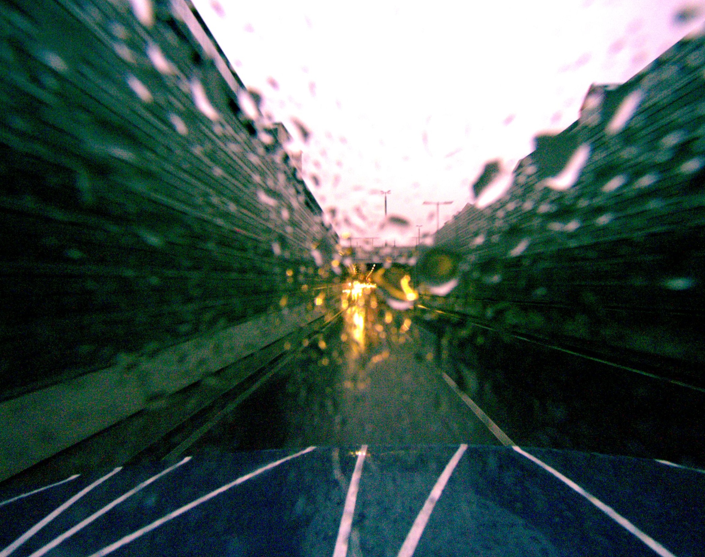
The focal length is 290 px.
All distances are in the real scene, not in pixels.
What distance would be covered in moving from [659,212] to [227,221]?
832cm

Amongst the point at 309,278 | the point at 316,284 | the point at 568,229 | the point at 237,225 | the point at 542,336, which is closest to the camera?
the point at 237,225

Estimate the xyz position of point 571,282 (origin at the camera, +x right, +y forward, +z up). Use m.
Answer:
(5.92, 7.71, -0.12)

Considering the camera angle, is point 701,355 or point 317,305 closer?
point 701,355

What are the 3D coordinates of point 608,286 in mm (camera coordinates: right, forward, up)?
(5811, 6453, -177)

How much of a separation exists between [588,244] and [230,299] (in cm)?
854

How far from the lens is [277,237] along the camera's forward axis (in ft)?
31.3

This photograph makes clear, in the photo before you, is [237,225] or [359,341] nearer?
[237,225]

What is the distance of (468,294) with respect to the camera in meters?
15.9

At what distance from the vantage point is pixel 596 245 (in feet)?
22.5

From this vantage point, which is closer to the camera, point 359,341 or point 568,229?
point 568,229

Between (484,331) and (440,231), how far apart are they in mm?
11116

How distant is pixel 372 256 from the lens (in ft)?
110

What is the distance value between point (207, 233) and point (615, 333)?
8.49 m

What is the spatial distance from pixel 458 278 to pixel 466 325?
3342 millimetres

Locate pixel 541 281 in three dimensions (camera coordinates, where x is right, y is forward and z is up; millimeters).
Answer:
(5952, 9030, -104)

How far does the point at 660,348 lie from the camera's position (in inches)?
197

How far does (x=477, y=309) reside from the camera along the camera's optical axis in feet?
46.4

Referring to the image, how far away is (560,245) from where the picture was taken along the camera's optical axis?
8.18m

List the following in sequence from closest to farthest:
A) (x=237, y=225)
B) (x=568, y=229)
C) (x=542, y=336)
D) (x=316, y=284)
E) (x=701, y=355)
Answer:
(x=701, y=355) < (x=237, y=225) < (x=568, y=229) < (x=542, y=336) < (x=316, y=284)

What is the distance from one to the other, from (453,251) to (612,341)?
43.6 feet

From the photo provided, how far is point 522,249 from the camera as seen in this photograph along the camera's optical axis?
10.3 metres

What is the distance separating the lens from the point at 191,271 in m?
4.91
